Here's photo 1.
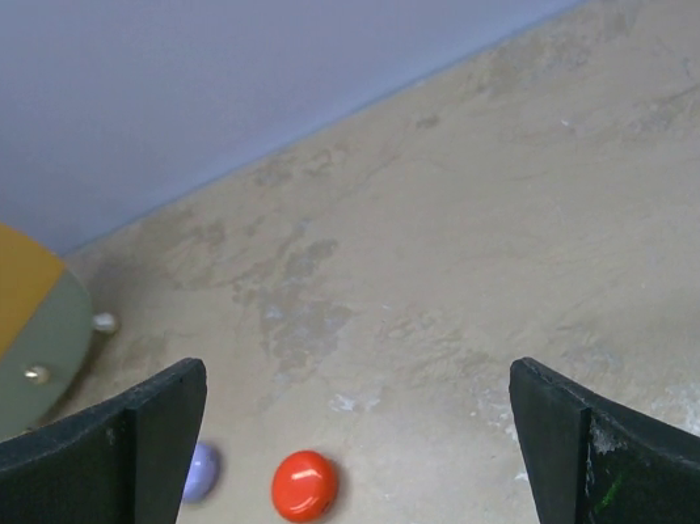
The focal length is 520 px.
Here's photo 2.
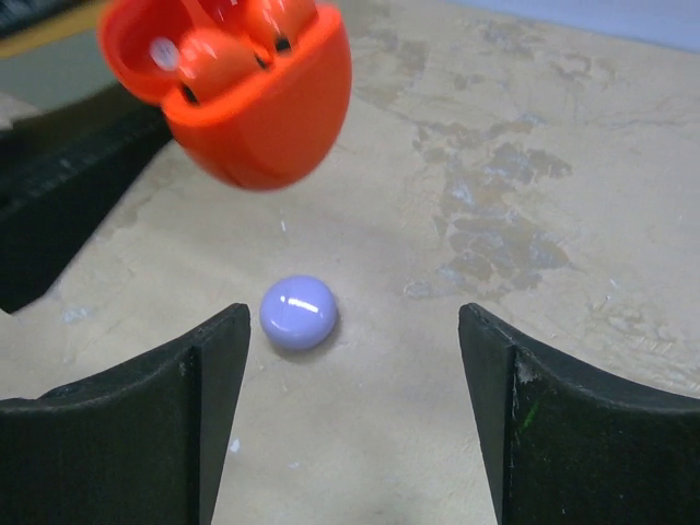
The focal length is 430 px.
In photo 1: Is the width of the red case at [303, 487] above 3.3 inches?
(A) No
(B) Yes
(A) No
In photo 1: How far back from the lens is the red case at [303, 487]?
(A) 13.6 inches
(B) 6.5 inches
(A) 13.6 inches
